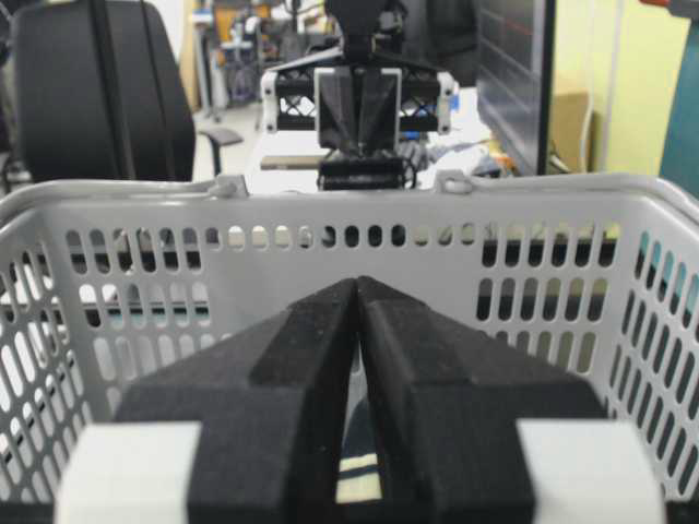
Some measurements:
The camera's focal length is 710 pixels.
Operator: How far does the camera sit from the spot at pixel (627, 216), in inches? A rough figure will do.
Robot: 14
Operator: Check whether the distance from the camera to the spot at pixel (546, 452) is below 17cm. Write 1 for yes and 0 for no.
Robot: 1
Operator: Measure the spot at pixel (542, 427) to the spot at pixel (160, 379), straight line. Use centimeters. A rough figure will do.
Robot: 5
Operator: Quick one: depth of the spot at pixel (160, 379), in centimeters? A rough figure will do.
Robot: 9
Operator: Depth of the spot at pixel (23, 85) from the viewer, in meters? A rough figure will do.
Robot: 1.55
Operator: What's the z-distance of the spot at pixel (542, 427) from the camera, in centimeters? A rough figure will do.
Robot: 8
